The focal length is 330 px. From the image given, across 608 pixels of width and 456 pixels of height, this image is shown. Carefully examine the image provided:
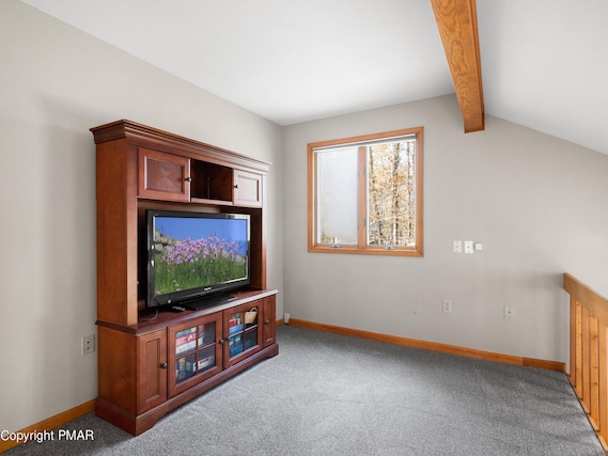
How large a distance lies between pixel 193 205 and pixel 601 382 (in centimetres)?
318

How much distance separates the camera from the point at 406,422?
209cm

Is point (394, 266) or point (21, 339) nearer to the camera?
point (21, 339)

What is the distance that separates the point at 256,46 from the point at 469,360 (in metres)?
3.23

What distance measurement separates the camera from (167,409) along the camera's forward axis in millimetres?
2128

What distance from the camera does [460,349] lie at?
3.18 metres

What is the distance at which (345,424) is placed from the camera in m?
2.06

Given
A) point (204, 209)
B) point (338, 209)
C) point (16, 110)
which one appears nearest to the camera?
point (16, 110)

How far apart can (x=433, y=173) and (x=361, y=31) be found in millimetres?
1659

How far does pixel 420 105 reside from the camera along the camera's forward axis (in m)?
3.35

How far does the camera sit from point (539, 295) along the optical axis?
290 centimetres

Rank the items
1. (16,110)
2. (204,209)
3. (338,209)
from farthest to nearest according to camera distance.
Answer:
(338,209), (204,209), (16,110)

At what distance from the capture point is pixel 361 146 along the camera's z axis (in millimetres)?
3719

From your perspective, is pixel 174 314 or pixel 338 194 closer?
pixel 174 314

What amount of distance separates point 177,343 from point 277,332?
173cm

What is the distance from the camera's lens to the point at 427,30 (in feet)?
7.02

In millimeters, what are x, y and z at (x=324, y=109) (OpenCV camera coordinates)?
(223, -1313, 3611)

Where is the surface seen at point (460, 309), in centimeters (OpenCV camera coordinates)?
(151, 79, 319)

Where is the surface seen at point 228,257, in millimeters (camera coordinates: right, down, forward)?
(-681, 267, 2914)

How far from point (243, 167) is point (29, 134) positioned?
1468 millimetres

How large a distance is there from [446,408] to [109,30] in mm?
3413

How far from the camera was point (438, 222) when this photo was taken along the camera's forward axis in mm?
3288

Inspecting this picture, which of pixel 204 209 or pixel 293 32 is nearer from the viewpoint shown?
pixel 293 32
